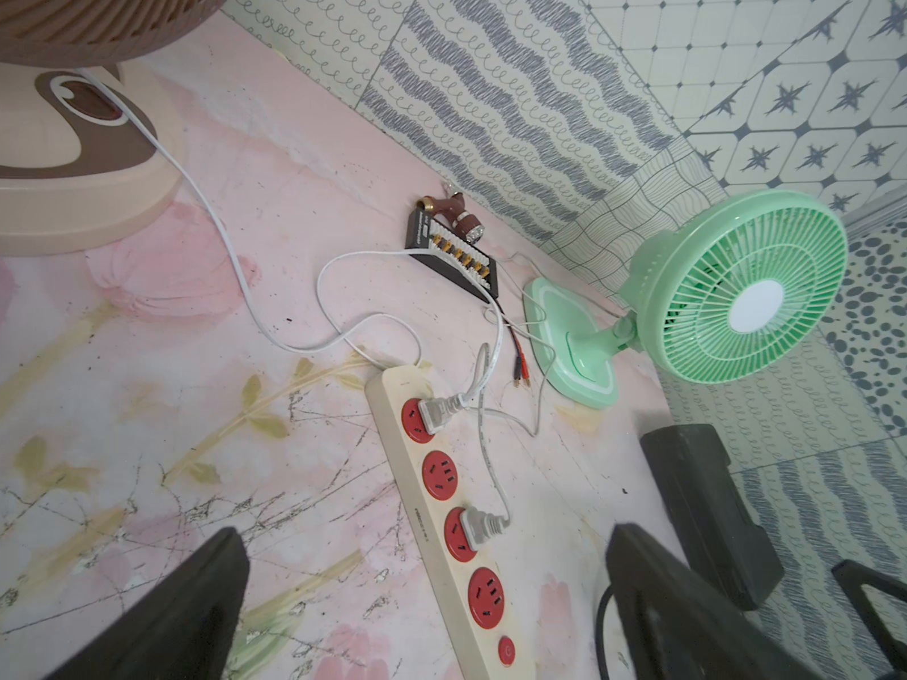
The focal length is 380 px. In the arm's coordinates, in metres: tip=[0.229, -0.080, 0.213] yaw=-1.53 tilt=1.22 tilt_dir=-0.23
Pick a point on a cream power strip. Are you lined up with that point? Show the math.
Cream power strip: pixel (490, 643)
Going straight down, the gripper lands at: (227, 605)
Offset right in the picture ≈ 0.182 m
Offset up in the picture ≈ -0.016 m
Picture right, in the arm's axes = (cos(yaw), sin(yaw)) = (cos(-1.53), sin(-1.53)) = (0.041, -0.999)
Picture up, in the arm's axes = (-sin(yaw), cos(yaw)) = (0.999, 0.041)
Move = offset right × picture right + offset up × picture up = 0.182 × (0.041, -0.999) + (-0.016) × (0.999, 0.041) = (-0.009, -0.182) m
New position = tip + move = (0.229, -0.080) + (-0.009, -0.182) = (0.220, -0.262) m
Distance to move = √((-0.009)² + (-0.182)²) = 0.182 m
Lined up (within 0.02 m)? 0.182 ≥ 0.02, so no
